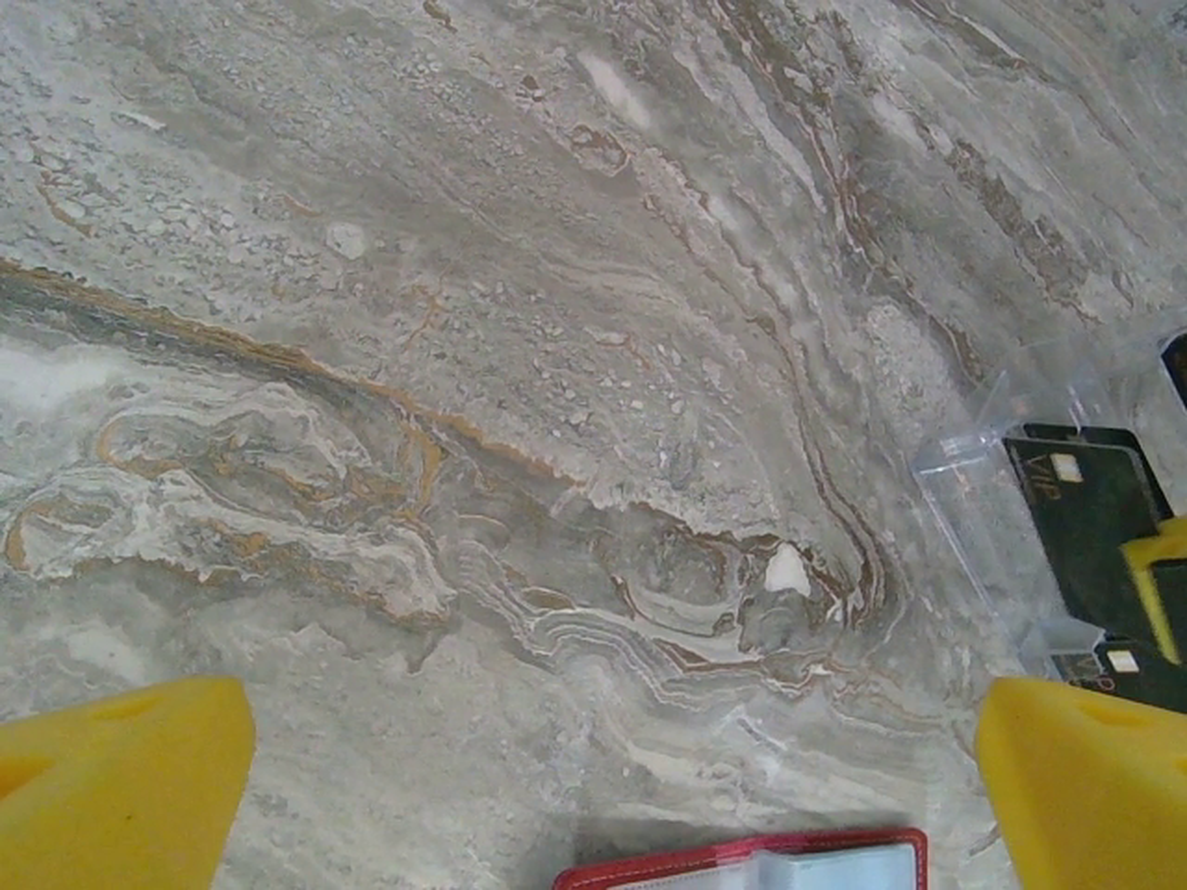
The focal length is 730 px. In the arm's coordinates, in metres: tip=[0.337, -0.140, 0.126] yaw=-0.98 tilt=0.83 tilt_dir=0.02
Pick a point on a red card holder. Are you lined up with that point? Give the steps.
Red card holder: at (826, 839)
Spot straight below the gripper: (390, 664)
Offset right in the image ≈ 0.152 m
Offset up in the image ≈ -0.063 m
Image right, in the arm's axes = (cos(yaw), sin(yaw)) = (cos(-0.98), sin(-0.98)) = (0.557, -0.830)
Image up, in the arm's axes = (-sin(yaw), cos(yaw)) = (0.830, 0.557)
Move = offset right × image right + offset up × image up = 0.152 × (0.557, -0.830) + (-0.063) × (0.830, 0.557) = (0.032, -0.161) m
New position = tip + move = (0.337, -0.140) + (0.032, -0.161) = (0.369, -0.301) m
Distance to move = √(0.032² + (-0.161)²) = 0.164 m
Lined up (within 0.02 m)? 0.164 ≥ 0.02, so no
